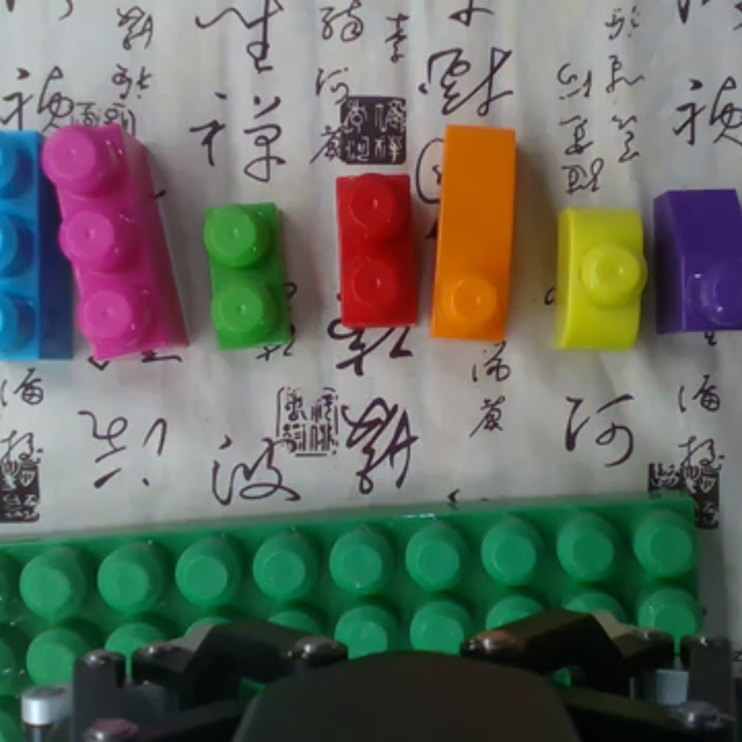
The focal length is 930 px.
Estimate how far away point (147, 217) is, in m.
0.400
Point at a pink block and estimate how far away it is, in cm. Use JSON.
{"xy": [95, 163], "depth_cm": 36.5}
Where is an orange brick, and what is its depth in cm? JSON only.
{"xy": [477, 223], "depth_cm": 38.8}
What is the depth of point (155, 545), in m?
0.397
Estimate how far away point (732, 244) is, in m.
0.392
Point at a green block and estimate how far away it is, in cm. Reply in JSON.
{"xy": [242, 227], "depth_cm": 38.5}
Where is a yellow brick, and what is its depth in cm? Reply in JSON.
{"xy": [600, 256], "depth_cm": 37.1}
